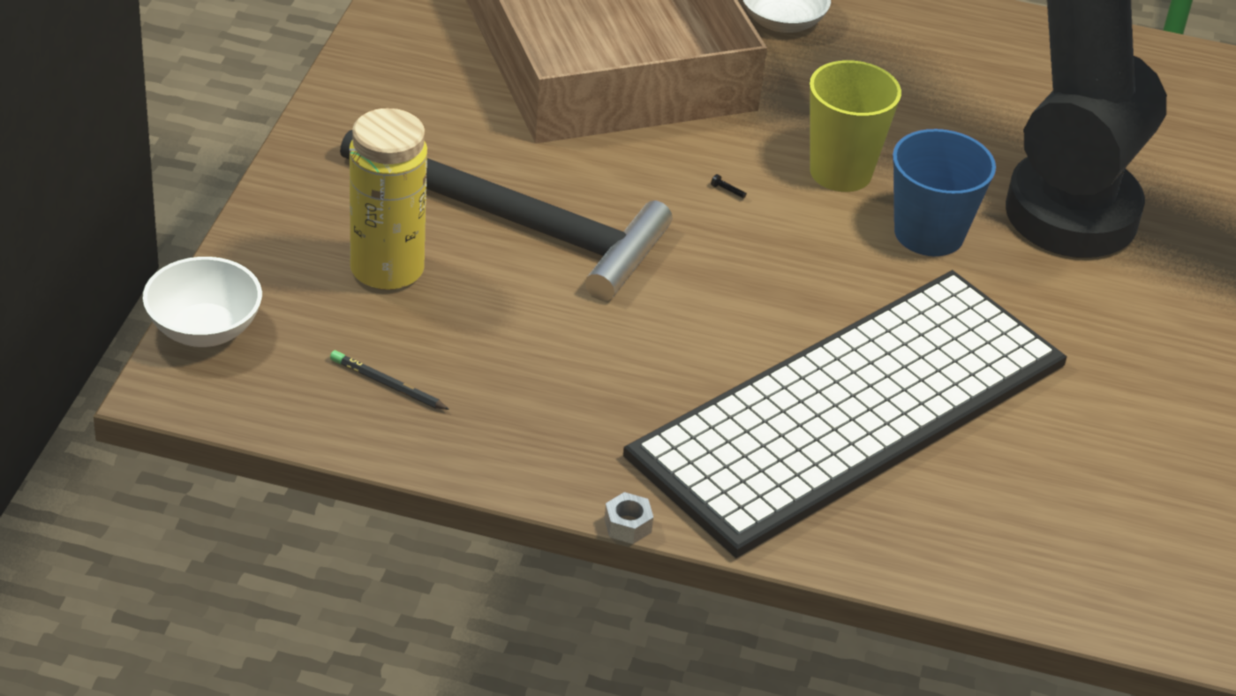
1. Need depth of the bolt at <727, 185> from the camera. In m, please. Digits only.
2.08
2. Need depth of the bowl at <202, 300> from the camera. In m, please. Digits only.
1.92
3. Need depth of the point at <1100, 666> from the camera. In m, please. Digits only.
1.72
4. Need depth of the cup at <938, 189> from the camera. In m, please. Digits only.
2.07
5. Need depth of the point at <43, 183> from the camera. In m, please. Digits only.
2.48
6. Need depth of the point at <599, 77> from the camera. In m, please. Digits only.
2.08
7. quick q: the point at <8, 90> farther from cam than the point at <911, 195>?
Yes.
